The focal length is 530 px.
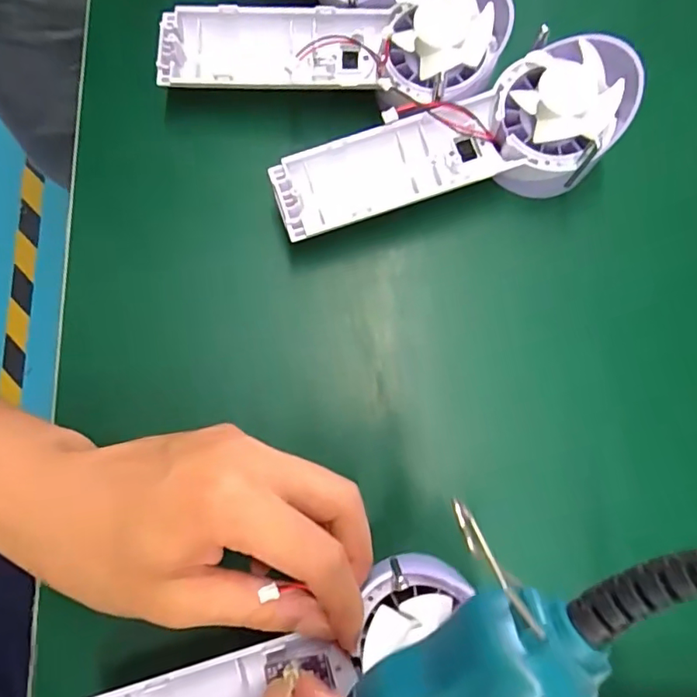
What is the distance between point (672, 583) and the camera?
116mm

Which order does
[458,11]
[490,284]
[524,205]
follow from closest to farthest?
[458,11] → [524,205] → [490,284]

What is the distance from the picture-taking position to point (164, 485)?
194 millimetres

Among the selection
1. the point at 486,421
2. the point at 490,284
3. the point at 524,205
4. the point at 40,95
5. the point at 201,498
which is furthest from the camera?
the point at 40,95

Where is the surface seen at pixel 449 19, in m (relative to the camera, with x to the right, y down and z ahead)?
(0.048, -0.159, 0.255)

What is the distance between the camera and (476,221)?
0.300 meters

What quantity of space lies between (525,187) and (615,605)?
0.699 ft

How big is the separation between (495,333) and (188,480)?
220 mm

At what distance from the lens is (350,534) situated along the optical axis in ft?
0.725

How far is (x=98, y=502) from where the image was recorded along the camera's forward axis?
0.195 m

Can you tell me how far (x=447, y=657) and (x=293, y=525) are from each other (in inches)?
2.99

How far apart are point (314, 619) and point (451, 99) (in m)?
0.247

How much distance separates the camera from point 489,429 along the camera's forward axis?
1.203 feet

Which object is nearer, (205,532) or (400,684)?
(400,684)

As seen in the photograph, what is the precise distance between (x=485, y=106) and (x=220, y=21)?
0.148m

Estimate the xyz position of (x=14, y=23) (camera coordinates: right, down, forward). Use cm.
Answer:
(-27.0, -26.2, 42.7)

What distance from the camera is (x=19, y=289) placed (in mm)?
1031

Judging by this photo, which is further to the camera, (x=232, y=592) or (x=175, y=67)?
(x=175, y=67)

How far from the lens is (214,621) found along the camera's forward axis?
0.203m

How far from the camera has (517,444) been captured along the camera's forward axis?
36.3 cm

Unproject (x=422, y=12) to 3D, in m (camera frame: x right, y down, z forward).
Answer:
(0.036, -0.162, 0.255)

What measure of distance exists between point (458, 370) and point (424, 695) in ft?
0.794

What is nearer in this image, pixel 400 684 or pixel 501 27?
pixel 400 684
